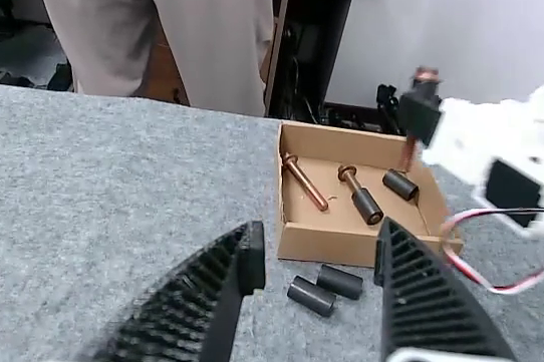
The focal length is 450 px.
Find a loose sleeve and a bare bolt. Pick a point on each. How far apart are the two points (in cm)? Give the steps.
Loose sleeve: at (400, 186), depth ≈ 43.9 cm
Bare bolt: at (304, 182), depth ≈ 43.7 cm
Difference across the image ≈ 9.3 cm
Depth difference = 43.9 - 43.7 = 0.2 cm
Total distance = √(difference across the image² + depth difference²) = √(9.3² + 0.2²) = 9.3 cm
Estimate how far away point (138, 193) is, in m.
0.417
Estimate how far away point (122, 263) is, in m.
0.353
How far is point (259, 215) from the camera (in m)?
0.408
